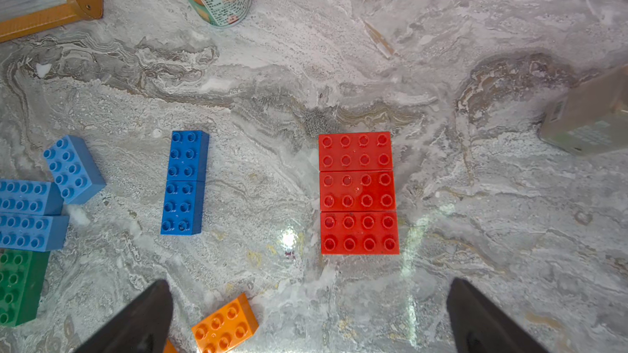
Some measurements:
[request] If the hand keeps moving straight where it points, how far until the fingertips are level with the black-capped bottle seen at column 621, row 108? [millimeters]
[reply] 118
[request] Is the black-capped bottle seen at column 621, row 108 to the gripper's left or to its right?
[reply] right
